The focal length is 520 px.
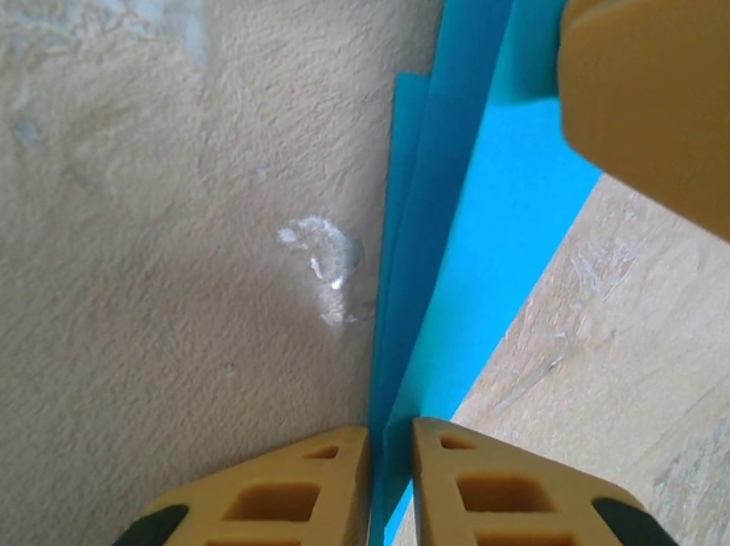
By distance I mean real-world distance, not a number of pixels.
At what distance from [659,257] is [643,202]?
21mm

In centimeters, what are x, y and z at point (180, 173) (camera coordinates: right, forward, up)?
(-2.3, 6.5, 1.3)

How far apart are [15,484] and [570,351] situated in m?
0.111

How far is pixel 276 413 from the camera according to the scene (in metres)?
0.083

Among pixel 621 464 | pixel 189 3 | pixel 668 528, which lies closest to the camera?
pixel 189 3

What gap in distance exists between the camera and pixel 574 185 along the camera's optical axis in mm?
96

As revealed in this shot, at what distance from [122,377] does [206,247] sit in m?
0.020

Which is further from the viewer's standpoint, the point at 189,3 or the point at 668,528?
the point at 668,528

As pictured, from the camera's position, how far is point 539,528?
0.059 m

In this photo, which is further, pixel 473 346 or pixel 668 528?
pixel 668 528

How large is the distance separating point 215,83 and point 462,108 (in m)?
0.037

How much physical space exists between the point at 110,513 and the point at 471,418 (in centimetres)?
6.9

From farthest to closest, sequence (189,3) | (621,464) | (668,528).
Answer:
(668,528), (621,464), (189,3)

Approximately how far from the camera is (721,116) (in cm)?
4.3

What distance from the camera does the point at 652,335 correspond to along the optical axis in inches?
5.74

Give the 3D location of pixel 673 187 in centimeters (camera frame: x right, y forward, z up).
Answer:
(3.1, 5.0, 0.9)

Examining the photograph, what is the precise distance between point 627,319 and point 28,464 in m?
0.133

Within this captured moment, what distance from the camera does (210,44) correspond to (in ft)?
0.207

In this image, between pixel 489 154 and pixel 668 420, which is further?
pixel 668 420

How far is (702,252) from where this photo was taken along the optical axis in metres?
0.151

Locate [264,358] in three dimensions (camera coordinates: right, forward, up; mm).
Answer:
(-15, 79, -13)

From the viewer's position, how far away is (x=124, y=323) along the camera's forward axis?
0.066 metres

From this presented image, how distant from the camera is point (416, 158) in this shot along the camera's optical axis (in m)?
0.081
